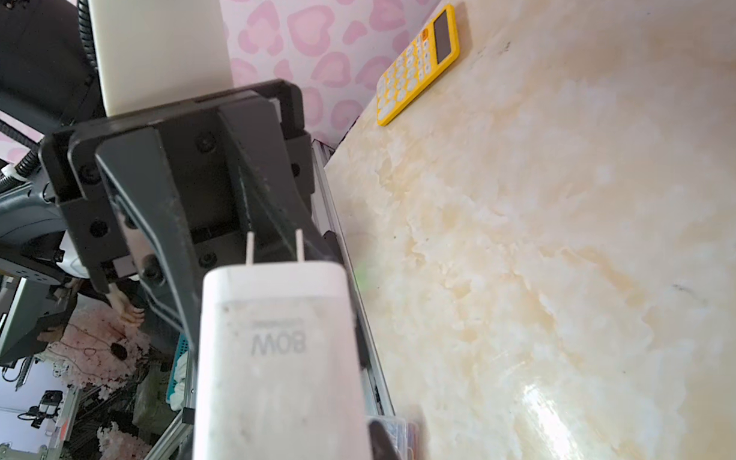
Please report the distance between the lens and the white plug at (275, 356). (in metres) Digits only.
0.070
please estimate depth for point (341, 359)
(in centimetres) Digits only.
7.3
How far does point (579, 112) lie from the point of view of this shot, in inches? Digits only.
14.1
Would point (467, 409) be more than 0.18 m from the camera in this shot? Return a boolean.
True
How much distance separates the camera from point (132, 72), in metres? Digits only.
0.129
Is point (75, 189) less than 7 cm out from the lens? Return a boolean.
False
